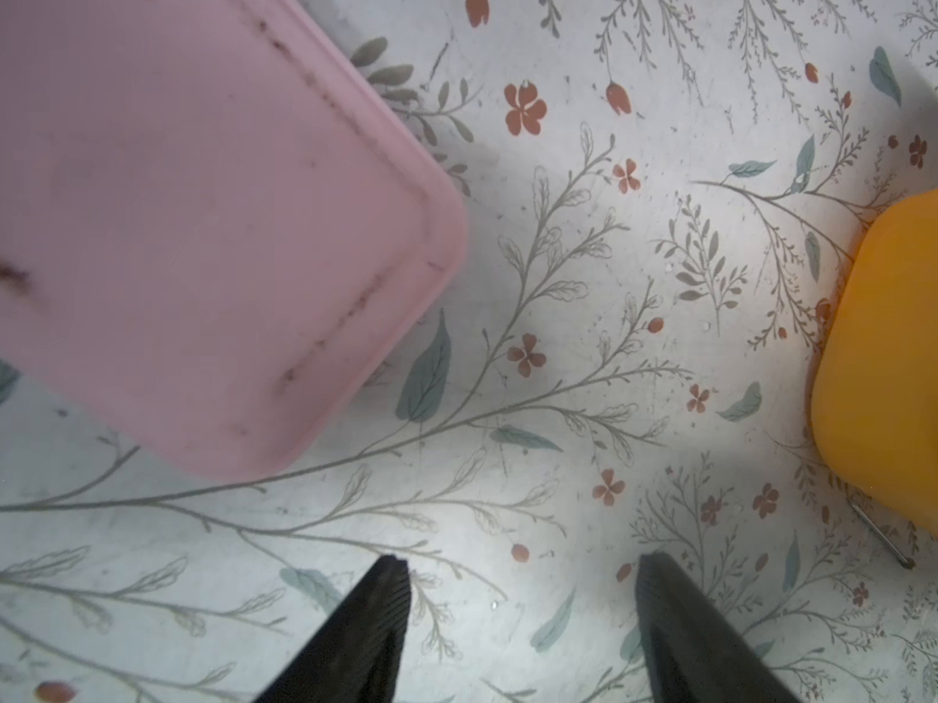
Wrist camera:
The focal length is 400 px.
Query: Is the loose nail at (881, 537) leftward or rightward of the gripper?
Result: Right, that's it.
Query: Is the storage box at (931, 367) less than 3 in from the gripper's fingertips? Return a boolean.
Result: False
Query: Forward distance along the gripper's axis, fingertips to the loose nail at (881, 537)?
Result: About 9.6 cm.
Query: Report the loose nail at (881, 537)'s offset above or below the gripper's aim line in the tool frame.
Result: Move 10.6 cm down.
